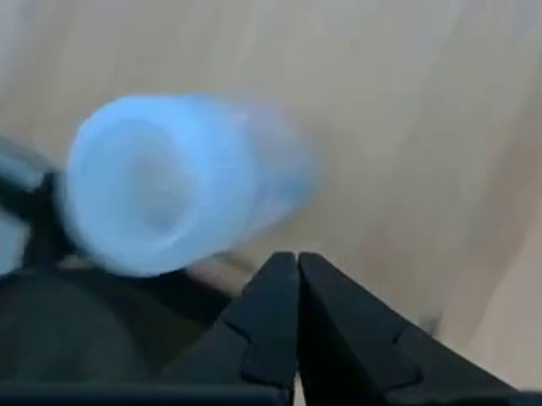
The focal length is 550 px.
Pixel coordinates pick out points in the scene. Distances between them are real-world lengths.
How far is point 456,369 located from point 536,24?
0.307 feet

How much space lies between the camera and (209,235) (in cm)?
10.4

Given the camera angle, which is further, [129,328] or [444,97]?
[129,328]

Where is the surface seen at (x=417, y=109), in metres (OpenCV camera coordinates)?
(0.035, -0.023, 0.135)

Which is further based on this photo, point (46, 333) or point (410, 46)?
point (46, 333)

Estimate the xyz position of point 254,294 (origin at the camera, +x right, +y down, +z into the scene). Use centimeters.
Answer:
(-0.3, 1.4, 8.4)

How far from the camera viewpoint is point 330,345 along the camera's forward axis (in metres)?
0.078

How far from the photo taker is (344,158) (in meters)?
0.142

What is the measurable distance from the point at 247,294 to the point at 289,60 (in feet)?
0.259

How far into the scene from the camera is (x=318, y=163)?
0.145m

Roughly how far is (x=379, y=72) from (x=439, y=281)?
54mm

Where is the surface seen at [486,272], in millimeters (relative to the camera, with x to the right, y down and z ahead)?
(106, 34, 277)

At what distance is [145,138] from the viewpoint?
4.05 inches

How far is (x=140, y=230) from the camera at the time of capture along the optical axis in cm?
10.6

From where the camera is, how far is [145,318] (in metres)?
0.245

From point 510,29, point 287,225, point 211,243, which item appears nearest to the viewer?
point 211,243

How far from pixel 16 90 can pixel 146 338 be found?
4.66 inches

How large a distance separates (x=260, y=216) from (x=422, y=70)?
0.053 meters

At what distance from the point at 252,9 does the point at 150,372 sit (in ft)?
0.511

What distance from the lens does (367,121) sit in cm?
13.9

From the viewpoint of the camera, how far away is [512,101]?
0.422 ft

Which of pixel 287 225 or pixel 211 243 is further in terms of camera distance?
pixel 287 225

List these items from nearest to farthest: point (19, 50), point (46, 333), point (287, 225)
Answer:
point (287, 225) → point (19, 50) → point (46, 333)
